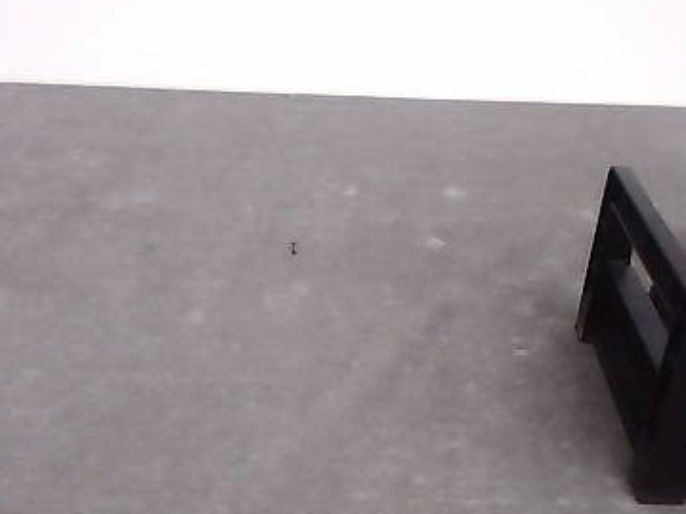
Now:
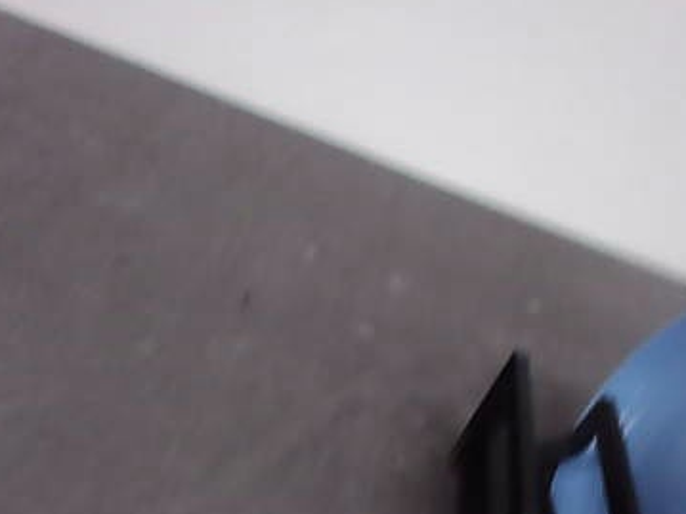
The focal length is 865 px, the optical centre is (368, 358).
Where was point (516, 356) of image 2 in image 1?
[614, 173]
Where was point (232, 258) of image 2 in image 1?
[267, 217]
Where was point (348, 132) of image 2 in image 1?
[357, 81]
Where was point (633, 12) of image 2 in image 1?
out of view
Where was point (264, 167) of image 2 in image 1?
[278, 134]
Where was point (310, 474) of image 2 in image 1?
[418, 388]
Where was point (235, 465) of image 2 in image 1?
[328, 400]
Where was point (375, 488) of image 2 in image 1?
[499, 382]
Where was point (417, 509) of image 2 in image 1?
[557, 391]
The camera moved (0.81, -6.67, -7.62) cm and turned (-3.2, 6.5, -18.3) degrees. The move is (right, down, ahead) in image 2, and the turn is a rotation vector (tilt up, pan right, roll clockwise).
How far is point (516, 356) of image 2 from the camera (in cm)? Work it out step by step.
Same point in image 1: (614, 173)
Lens distortion: small
With the camera's turn undone = (614, 173) rotated by (3.2, -6.5, 18.3) degrees = (566, 199)
Disparity in y = 199 - 356 = -157 px
Pixels from centre = 199 - 358 = -159 px
Depth = (focal length · move down - pixels from centre · move ahead) / disparity = (865 · (-6.67) - (-159) · (-7.62)) / (-157) = (-5769.55 - 1211.58) / (-157) = -6981.13 / (-157) = 44.5 cm
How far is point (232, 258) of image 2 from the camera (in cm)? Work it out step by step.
Same point in image 1: (267, 217)
Lens distortion: small
With the camera's turn undone = (267, 217) rotated by (3.2, -6.5, 18.3) degrees = (225, 124)
Disparity in y = 124 - 258 = -134 px
Pixels from centre = 124 - 358 = -234 px
Depth = (focal length · move down - pixels from centre · move ahead) / disparity = (865 · (-6.67) - (-234) · (-7.62)) / (-134) = (-5769.55 - 1783.08) / (-134) = -7552.63 / (-134) = 56.4 cm
